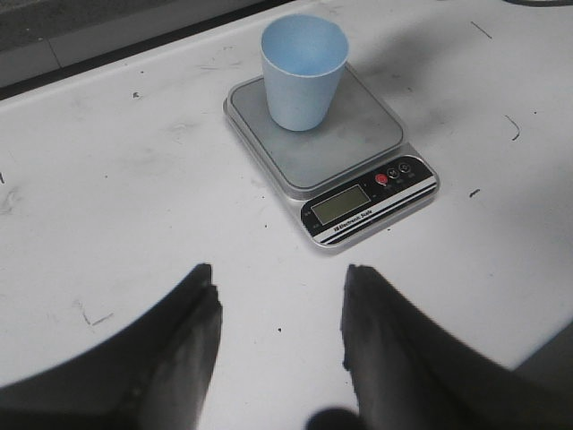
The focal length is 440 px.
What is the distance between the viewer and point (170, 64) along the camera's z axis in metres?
0.516

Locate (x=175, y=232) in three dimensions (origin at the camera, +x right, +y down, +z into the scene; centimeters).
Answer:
(-10.2, 3.4, 40.2)

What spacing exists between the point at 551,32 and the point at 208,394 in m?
0.606

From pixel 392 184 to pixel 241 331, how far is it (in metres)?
0.193

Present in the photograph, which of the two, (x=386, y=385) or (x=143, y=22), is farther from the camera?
(x=143, y=22)

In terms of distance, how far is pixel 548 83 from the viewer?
53.4cm

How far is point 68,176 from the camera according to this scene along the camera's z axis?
1.403 feet

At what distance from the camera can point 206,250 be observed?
395mm

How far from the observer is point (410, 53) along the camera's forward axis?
1.803 ft

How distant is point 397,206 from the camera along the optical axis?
409mm

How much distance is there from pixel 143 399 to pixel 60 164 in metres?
0.423

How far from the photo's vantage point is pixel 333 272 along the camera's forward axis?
1.280ft

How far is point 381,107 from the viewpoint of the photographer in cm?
44.9

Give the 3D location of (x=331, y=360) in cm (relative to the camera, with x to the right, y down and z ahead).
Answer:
(3.5, 13.2, 35.1)

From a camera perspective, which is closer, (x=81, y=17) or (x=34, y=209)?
(x=34, y=209)

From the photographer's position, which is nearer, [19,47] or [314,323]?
[314,323]

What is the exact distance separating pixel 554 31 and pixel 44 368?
2.266ft

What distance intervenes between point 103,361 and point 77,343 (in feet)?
1.046

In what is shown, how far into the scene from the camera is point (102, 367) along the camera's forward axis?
0.231 ft

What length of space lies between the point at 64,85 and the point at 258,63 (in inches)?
8.57

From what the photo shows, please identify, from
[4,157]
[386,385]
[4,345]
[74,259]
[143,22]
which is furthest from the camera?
[143,22]

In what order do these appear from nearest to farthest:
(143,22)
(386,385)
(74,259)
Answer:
(386,385)
(74,259)
(143,22)

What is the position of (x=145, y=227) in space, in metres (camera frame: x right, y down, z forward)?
(-0.130, 0.029, 0.403)
